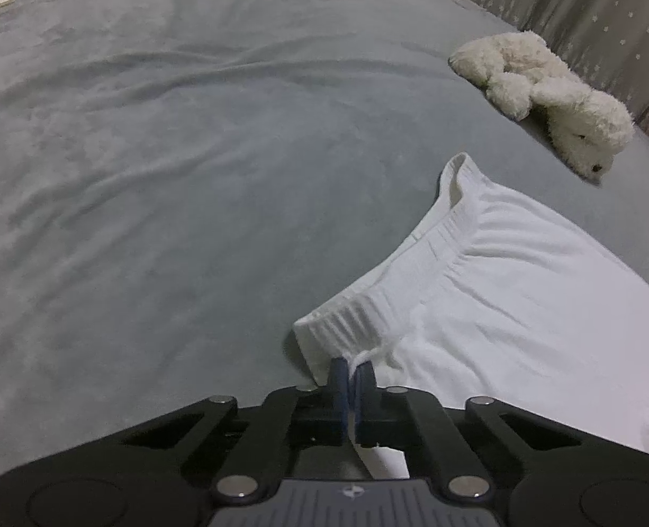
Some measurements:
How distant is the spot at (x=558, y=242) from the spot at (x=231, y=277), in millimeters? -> roughly 269 millimeters
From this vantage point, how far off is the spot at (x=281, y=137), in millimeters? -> Around 253 millimeters.
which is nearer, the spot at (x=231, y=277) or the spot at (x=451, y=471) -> Going with the spot at (x=451, y=471).
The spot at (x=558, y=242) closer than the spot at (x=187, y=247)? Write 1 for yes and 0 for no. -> 0
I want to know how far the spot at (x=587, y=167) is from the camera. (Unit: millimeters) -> The spot at (x=587, y=167) sits about 431 millimeters away.
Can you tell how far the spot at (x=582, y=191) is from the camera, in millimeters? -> It's 405 millimeters away.
